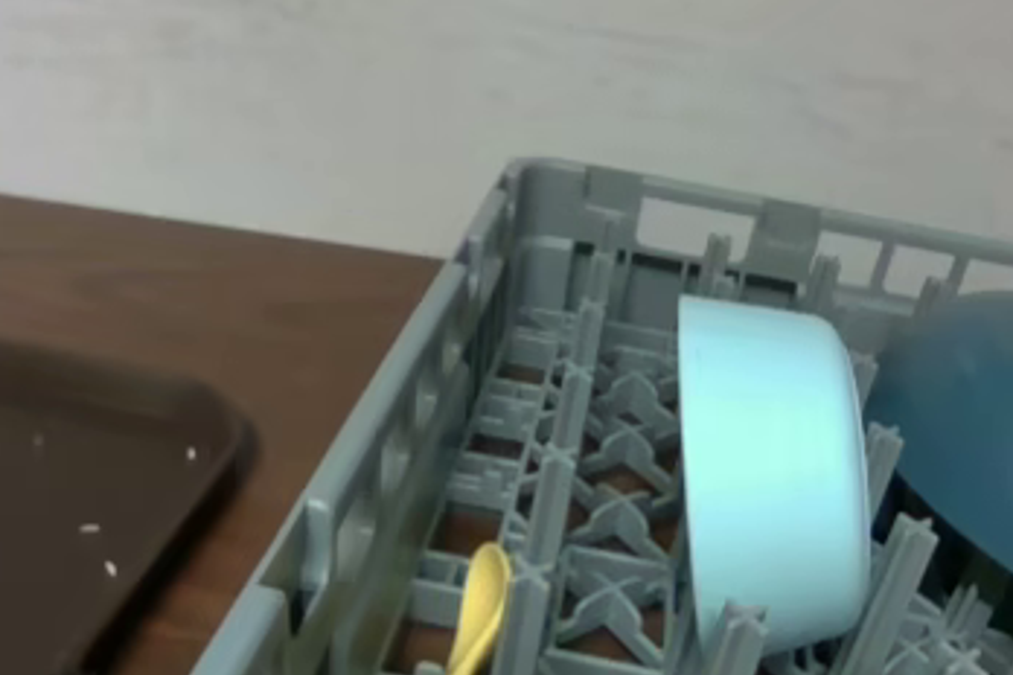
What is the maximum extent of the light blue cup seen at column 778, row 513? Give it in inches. Probably 3.9 inches.
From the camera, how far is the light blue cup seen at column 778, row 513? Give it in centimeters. Somewhere near 25.0 centimeters.
